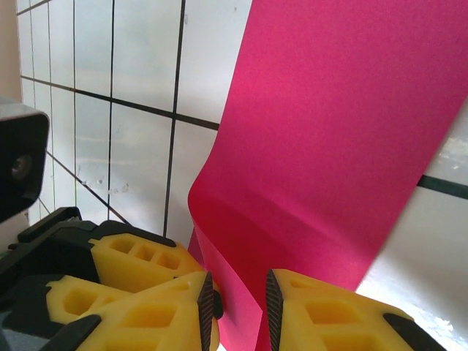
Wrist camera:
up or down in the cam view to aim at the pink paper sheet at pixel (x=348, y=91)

Up.

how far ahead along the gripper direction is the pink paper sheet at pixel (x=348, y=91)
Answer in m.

0.039m.

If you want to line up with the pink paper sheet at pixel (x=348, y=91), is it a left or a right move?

Right.

